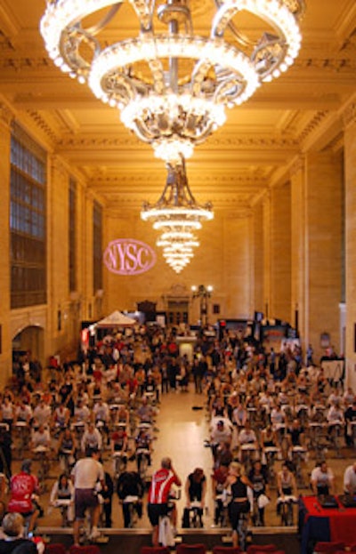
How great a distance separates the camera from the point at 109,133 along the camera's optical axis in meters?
22.3

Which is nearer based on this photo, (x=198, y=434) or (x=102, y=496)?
(x=102, y=496)

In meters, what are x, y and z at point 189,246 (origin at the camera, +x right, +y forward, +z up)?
(0.50, 25.42, 1.35)

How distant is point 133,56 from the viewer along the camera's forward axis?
4875 millimetres

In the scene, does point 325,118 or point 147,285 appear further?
point 147,285

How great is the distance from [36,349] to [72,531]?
14.7 metres

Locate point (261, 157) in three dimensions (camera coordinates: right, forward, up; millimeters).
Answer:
(3511, 23969, 5032)

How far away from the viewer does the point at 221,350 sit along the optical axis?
22594mm

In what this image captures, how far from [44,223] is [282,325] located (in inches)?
408

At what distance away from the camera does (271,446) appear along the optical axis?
9609 millimetres

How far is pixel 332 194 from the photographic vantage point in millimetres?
22094

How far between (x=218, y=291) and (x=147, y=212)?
27.3 metres

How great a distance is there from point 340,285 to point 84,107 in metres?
11.8

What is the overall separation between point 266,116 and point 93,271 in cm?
1828

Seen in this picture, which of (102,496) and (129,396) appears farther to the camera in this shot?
(129,396)

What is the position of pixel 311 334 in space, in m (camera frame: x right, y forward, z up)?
(5.13, 21.89, -2.23)

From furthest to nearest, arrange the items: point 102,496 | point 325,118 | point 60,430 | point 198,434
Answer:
point 325,118 > point 198,434 > point 60,430 > point 102,496

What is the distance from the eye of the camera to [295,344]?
848 inches

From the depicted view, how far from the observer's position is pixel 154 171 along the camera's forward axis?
30.4 metres

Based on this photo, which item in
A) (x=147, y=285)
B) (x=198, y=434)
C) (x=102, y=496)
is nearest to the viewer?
(x=102, y=496)

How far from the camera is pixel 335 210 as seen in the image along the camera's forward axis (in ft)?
72.4

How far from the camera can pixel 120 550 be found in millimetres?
7199

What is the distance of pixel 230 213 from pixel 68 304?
2009 centimetres
